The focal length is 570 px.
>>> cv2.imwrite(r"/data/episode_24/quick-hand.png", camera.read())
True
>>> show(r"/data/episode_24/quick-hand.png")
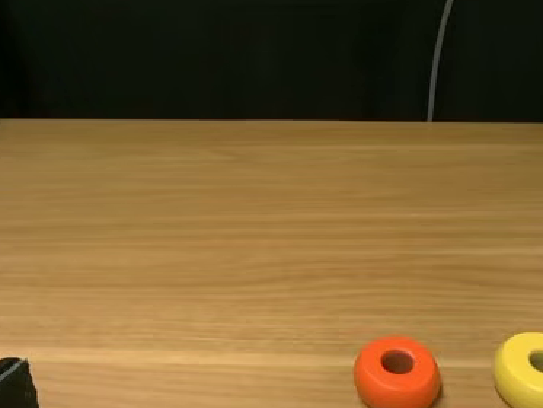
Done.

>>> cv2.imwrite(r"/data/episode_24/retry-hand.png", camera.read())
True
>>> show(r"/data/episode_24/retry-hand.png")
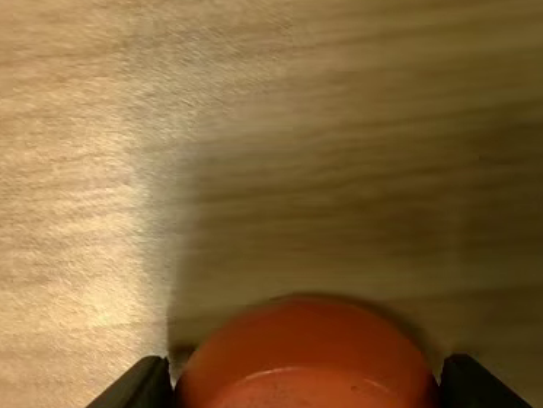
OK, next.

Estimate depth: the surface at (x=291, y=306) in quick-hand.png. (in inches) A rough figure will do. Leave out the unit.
14
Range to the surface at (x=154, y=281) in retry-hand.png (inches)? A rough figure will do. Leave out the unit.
4
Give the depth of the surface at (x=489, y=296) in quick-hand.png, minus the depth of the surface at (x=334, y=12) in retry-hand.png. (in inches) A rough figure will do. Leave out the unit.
11
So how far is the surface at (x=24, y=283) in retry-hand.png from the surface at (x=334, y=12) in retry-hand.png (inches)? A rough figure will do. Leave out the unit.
3
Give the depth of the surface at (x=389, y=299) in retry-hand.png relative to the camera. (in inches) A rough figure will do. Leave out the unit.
4
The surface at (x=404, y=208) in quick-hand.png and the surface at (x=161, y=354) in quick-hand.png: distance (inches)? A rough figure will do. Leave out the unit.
9
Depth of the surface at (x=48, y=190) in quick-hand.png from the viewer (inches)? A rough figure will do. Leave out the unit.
20
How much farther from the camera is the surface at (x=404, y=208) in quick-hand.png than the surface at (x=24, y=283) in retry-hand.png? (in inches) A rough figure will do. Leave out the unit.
14
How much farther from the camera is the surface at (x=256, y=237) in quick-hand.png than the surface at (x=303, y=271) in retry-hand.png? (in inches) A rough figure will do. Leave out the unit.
13
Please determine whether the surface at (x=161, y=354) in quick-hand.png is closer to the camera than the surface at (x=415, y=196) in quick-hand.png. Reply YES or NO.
YES.
